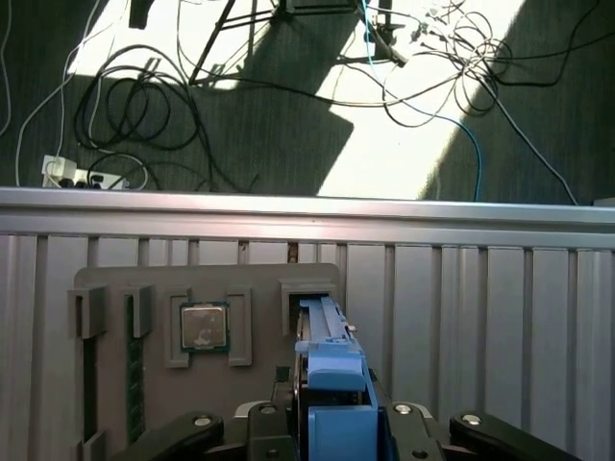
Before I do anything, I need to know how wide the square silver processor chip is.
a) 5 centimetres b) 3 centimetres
b) 3 centimetres
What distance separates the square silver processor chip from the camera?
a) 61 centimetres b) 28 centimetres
b) 28 centimetres
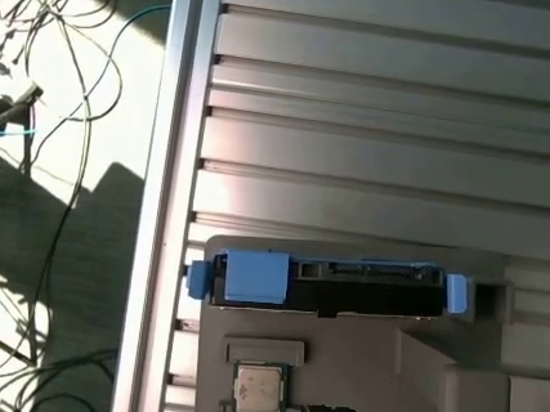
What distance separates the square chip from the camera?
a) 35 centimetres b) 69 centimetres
a) 35 centimetres
